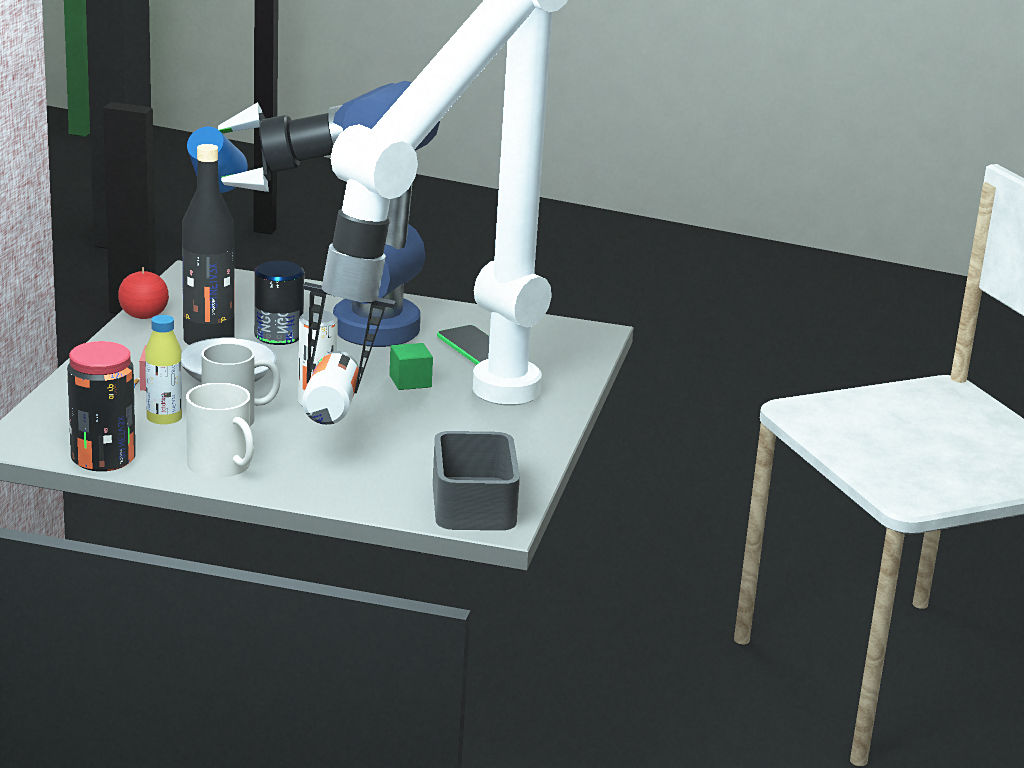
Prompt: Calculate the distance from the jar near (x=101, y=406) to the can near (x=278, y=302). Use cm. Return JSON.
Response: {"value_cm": 47}

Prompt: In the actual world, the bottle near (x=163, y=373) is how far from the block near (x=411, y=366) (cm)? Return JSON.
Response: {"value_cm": 37}

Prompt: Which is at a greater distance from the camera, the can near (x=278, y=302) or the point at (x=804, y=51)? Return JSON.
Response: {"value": "point at (x=804, y=51)"}

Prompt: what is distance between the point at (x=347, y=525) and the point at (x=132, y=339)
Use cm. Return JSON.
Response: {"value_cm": 63}

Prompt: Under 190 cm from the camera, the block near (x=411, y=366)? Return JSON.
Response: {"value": false}

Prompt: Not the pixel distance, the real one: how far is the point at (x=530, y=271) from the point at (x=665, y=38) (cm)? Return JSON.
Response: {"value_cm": 263}

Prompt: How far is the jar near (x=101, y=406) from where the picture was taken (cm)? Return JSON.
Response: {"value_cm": 253}

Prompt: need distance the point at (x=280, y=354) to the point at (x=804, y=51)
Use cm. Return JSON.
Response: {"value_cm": 258}

